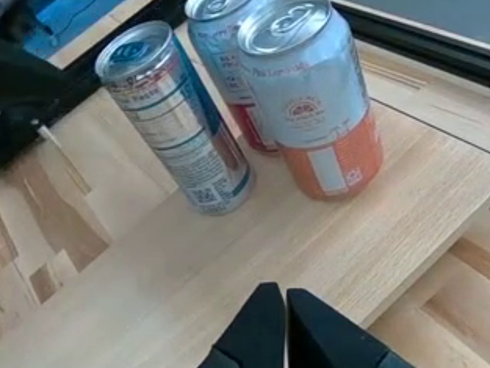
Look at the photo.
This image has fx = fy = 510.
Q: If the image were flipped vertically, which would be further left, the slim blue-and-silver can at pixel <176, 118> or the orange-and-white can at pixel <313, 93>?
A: The slim blue-and-silver can.
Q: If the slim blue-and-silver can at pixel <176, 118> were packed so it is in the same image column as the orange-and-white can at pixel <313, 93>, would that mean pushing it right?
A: Yes.
